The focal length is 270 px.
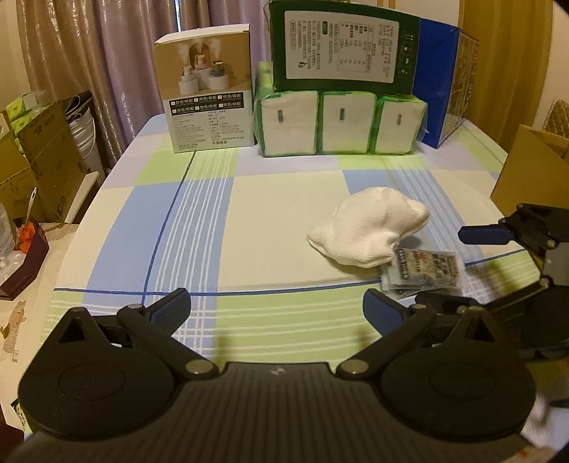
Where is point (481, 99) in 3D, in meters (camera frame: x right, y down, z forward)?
(0.582, -0.361, 0.527)

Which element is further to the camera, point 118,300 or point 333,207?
point 333,207

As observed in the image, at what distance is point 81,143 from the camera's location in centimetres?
96.0

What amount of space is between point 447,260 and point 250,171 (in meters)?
0.260

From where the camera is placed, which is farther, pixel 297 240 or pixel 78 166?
pixel 78 166

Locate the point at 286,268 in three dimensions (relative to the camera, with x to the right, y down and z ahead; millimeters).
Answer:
(7, 38, 240)

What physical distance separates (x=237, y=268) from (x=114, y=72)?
1.366 meters

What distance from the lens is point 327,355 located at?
181 millimetres

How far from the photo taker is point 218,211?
0.295 m

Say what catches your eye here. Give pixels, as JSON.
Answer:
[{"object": "cardboard box", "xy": [530, 167]}]

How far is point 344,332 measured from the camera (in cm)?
19.4

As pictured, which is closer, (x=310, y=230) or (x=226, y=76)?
(x=310, y=230)

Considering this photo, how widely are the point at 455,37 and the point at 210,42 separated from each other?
1.185 ft

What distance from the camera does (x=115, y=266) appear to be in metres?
0.240

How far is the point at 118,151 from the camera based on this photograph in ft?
4.163

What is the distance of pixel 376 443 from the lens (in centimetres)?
3.5

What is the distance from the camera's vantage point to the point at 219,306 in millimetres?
213

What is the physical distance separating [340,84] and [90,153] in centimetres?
128.1
